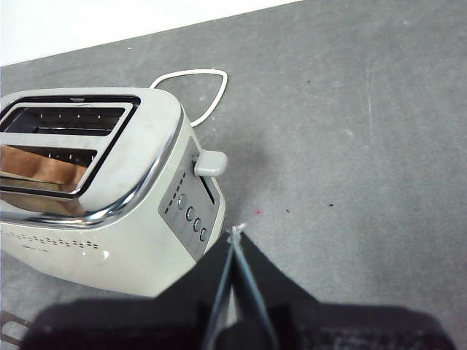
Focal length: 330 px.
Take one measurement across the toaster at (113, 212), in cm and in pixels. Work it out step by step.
Actual size: about 21.3 cm
Edge pixels: (113, 87), (113, 290)
Size in the image = 290 - 87 = 203 px
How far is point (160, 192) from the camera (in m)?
0.262
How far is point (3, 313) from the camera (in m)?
0.393
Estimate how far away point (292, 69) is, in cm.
57.3
